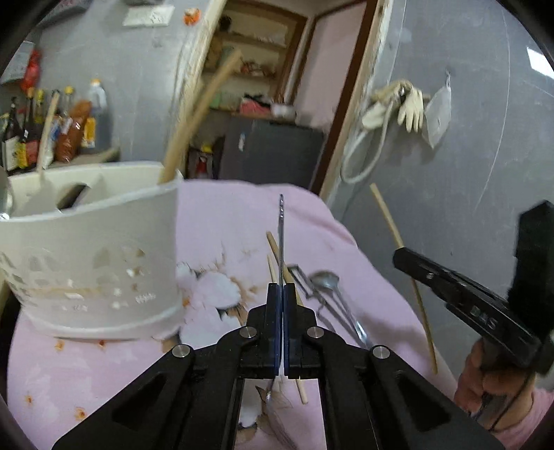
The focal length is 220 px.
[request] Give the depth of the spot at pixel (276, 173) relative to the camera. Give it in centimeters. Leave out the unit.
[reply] 127.2
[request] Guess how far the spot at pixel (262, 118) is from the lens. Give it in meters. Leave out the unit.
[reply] 1.107
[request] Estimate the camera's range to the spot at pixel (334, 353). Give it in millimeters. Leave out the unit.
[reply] 64
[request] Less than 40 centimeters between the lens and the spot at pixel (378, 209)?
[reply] no
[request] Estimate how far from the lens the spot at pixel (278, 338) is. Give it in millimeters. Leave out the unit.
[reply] 77
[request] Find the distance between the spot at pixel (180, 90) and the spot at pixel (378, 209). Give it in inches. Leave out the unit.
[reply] 36.3
